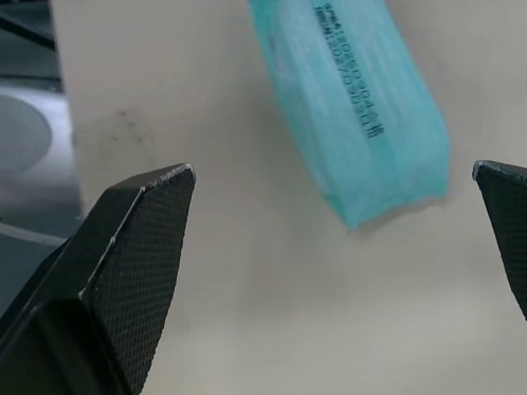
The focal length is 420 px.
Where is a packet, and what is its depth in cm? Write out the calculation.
Pixel: (359, 92)
Opposite edges: (284, 115), (413, 59)
Size in pixels = √((413 - 284)² + (115 - 59)²) = 141 px
Actual size ≈ 4.7 cm
Distance from the camera = focal length · actual size / size in pixels = 420 · 4.7 / 141 = 14.0 cm
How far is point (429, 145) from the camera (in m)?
0.131
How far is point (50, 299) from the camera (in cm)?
5.5
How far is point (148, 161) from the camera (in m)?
0.147
